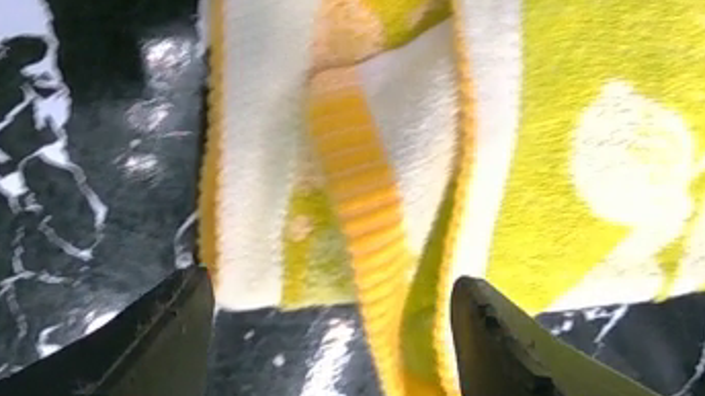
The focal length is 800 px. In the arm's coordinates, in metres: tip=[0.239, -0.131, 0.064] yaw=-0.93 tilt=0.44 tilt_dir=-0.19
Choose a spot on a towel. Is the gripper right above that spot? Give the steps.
Towel: at (423, 138)
Going straight down, the gripper lands at: (270, 171)
Offset right in the picture ≈ 0.033 m
Offset up in the picture ≈ 0.009 m
Picture right, in the arm's axes = (cos(yaw), sin(yaw)) = (cos(-0.93), sin(-0.93)) = (0.598, -0.802)
Picture up, in the arm's axes = (-sin(yaw), cos(yaw)) = (0.802, 0.598)
Move = offset right × picture right + offset up × picture up = 0.033 × (0.598, -0.802) + 0.009 × (0.802, 0.598) = (0.027, -0.021) m
New position = tip + move = (0.239, -0.131) + (0.027, -0.021) = (0.266, -0.152) m
Length of the move = √(0.027² + (-0.021)²) = 0.034 m
Lined up (within 0.02 m)? 0.034 ≥ 0.02, so no
